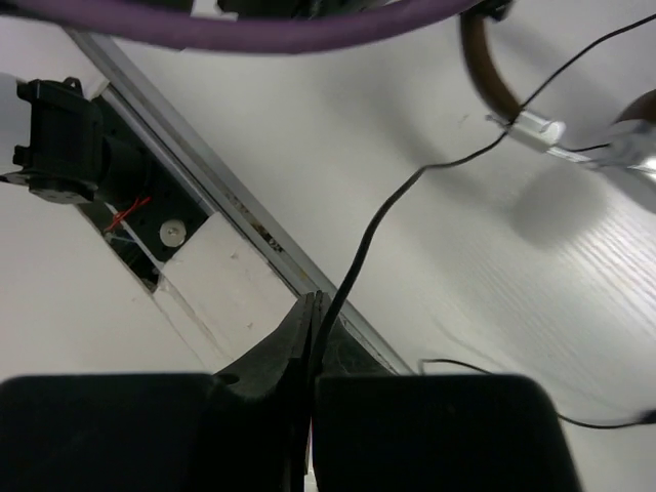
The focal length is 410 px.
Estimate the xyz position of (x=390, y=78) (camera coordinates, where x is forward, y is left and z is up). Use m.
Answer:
(0.377, -0.056, 0.159)

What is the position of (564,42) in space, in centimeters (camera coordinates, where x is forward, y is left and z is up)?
(34.2, -20.0, 17.6)

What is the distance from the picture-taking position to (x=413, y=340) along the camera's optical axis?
357 millimetres

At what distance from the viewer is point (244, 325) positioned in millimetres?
394

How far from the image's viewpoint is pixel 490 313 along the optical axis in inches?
13.52

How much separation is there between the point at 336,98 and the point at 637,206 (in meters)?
0.27

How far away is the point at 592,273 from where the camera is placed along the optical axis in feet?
1.07

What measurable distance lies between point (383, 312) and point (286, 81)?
0.801 feet

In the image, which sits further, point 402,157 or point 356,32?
point 402,157

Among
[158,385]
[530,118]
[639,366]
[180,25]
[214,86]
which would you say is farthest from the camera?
[214,86]

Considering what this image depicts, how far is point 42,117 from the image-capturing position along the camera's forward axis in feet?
0.95

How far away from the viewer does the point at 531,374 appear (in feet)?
1.09

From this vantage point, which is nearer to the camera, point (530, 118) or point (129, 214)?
point (530, 118)

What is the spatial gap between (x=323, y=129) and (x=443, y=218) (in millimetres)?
142

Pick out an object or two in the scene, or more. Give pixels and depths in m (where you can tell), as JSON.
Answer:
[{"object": "metal rail", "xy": [235, 215], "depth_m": 0.407}, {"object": "headphones", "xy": [492, 83], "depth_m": 0.240}, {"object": "thin dark cable", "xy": [366, 242]}]

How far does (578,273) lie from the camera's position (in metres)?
0.33

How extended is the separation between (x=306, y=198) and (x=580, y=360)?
0.894 ft

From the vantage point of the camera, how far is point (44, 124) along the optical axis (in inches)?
11.44
